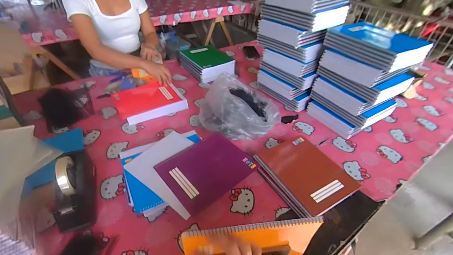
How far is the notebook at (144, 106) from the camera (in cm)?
98.6
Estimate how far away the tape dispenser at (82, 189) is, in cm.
60.9
